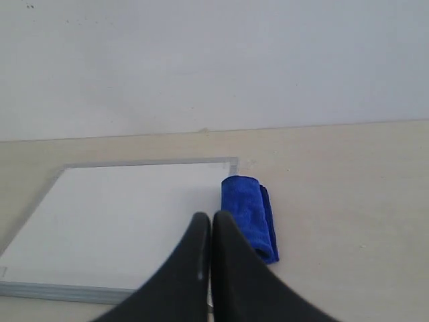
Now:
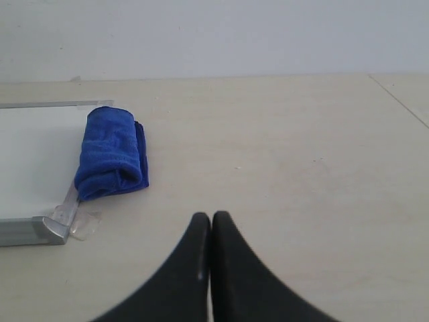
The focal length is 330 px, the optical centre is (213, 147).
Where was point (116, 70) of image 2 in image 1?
[237, 122]
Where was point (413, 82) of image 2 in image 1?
out of view
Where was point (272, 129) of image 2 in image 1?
[397, 197]
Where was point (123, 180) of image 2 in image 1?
[258, 256]
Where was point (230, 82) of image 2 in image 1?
[347, 131]
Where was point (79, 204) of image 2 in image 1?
hidden
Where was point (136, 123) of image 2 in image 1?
[261, 187]
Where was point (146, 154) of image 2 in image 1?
[272, 222]
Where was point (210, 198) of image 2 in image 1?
[336, 280]
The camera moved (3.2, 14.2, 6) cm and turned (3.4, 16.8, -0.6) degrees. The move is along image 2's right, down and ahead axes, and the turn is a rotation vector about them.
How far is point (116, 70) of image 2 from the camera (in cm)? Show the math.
Match in image 1: (237, 122)
Lens distortion: small
Without the rotation = (237, 122) rotated by (-3.4, -16.8, 0.6) degrees = (139, 141)
Disparity in y = 141 − 70 = 71 px
Pixels from centre = 141 − 147 = -6 px
Depth = (focal length × move down − pixels from centre × move ahead) / disparity = (330 × 14.2 − (-6) × 6) / 71 = (4686 − (-36)) / 71 = 4722 / 71 = 66.5 cm
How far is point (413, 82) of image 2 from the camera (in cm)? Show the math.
Match in image 1: out of view, so can't triangulate
Depth by eye ≈ 66.1 cm
